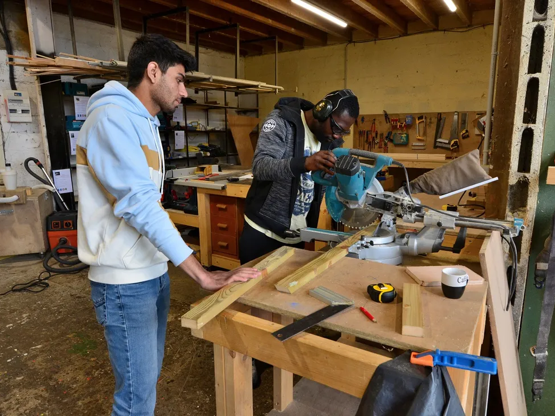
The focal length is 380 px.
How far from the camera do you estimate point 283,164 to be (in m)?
1.45

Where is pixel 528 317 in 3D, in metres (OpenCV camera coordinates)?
(1.01, 0.44, 1.51)

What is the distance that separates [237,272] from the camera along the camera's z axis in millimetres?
1072

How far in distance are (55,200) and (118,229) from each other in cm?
360

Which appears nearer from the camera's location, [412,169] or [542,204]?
[542,204]

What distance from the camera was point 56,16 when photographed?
15.2 feet

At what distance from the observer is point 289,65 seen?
22.2 feet

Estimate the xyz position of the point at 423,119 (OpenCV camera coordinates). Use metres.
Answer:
(2.08, -1.25, 5.37)

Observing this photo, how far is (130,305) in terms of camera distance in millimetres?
1112

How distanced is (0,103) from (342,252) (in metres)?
4.35

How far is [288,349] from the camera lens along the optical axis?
0.85 metres

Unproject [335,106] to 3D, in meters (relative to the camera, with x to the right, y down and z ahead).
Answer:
(0.24, -0.41, 1.54)

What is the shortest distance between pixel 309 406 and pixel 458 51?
202 inches

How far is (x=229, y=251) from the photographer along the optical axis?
329 centimetres

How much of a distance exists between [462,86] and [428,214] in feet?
15.1

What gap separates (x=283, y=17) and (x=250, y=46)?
1573 millimetres

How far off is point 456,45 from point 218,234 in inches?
166

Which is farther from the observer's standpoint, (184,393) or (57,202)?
(57,202)

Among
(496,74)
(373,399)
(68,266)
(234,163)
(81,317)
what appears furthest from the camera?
(234,163)

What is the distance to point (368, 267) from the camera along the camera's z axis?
119 cm

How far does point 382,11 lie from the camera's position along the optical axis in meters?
4.71

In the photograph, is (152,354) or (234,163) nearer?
(152,354)

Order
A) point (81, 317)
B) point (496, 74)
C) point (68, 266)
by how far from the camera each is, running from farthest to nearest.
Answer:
point (68, 266)
point (81, 317)
point (496, 74)
